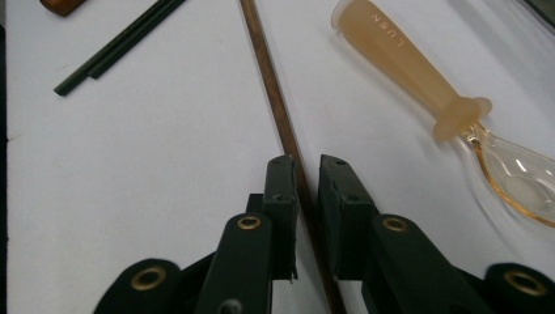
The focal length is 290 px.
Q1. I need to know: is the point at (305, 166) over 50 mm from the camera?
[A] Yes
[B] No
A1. [A]

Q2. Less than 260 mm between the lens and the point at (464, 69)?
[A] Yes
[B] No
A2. [A]

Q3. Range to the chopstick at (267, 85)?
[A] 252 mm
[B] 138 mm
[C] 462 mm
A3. [B]

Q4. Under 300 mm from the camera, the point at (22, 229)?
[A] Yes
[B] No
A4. [A]

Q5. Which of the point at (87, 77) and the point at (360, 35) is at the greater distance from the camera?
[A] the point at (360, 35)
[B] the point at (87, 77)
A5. [B]

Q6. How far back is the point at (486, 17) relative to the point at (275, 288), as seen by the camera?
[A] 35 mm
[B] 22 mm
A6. [A]

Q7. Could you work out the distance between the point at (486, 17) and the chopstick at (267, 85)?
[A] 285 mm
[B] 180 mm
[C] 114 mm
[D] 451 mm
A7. [C]

